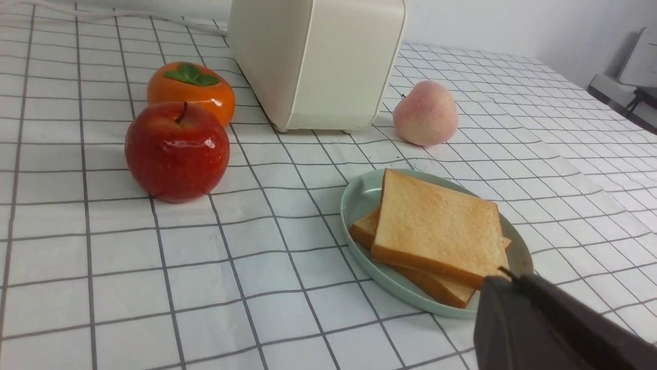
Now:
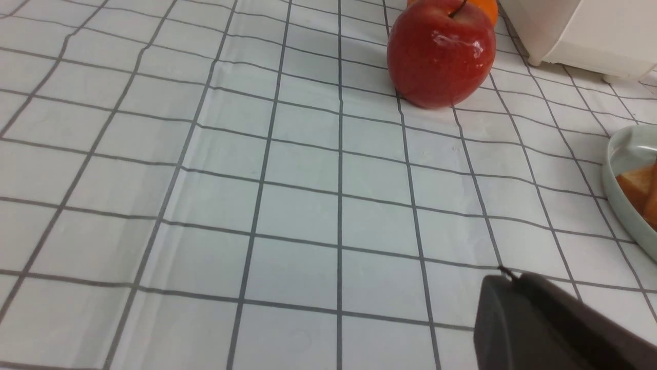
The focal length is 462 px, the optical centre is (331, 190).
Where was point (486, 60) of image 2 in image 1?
[222, 152]
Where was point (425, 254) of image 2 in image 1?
[186, 358]
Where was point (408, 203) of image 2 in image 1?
[167, 310]
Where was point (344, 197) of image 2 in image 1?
[97, 326]
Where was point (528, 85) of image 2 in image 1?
[278, 153]
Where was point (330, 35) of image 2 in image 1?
[72, 146]
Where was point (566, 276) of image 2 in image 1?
[318, 331]
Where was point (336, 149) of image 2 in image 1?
[86, 275]
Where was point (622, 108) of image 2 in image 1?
[360, 154]
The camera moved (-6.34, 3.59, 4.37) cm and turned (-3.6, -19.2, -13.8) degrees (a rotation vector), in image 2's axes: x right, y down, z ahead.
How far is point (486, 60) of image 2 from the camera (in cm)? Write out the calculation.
Match in image 1: (222, 152)
Lens distortion: small
Corrected for the turn = (222, 152) rotated by (3.6, 19.2, 13.8) degrees = (393, 117)
Disparity in x = 393 − 486 = -93 px
Pixels from centre = 393 − 331 = 62 px
Depth = (focal length × move right − pixels from centre × move ahead) / disparity = (462 × (-6.34) − 62 × 4.37) / (-93) = (-2929.08 − 270.94) / (-93) = -3200.02 / (-93) = 34.4 cm
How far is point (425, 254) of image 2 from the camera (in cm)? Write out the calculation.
Match in image 1: (186, 358)
Lens distortion: small
Corrected for the turn = (186, 358) rotated by (3.6, 19.2, 13.8) degrees = (316, 299)
Disparity in x = 316 − 425 = -109 px
Pixels from centre = 316 − 331 = -15 px
Depth = (focal length × move right − pixels from centre × move ahead) / disparity = (462 × (-6.34) − (-15) × 4.37) / (-109) = (-2929.08 − (-65.55)) / (-109) = -2863.53 / (-109) = 26.3 cm
